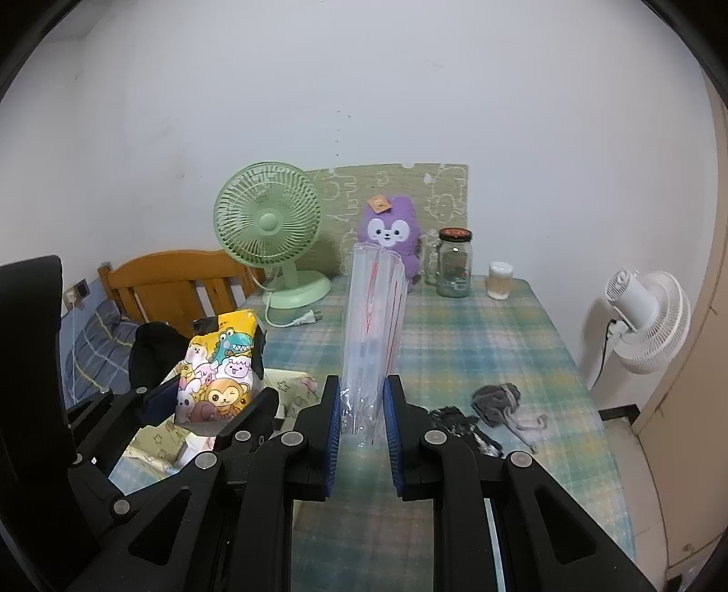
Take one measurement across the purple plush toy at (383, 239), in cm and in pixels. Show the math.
Actual size ≈ 13.2 cm
Edge pixels: (358, 239), (417, 239)
Size in the image = 417 - 358 = 59 px
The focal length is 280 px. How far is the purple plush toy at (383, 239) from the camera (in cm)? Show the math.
Distance from the camera = focal length × actual size / size in the image = 280 × 13.2 / 59 = 62.6 cm
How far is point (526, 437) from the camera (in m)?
0.281
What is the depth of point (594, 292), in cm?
61.7
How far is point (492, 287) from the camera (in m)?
0.565
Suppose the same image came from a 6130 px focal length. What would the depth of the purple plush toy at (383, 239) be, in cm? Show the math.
Distance from the camera = focal length × actual size / size in the image = 6130 × 13.2 / 59 = 1371.5 cm
